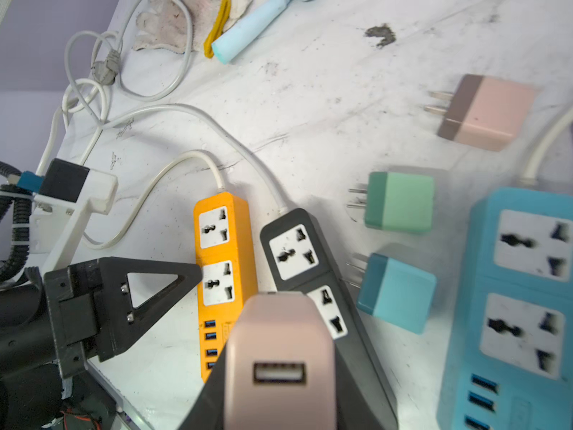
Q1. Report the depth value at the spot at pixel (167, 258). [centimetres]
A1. 29.0 cm

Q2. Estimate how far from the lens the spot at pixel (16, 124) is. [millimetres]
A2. 415 mm

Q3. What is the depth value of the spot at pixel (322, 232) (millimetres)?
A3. 223 mm

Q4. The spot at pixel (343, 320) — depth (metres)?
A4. 0.179 m

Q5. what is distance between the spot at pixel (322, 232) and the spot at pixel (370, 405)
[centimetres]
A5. 12.0 cm

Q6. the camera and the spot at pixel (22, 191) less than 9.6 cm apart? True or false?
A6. False

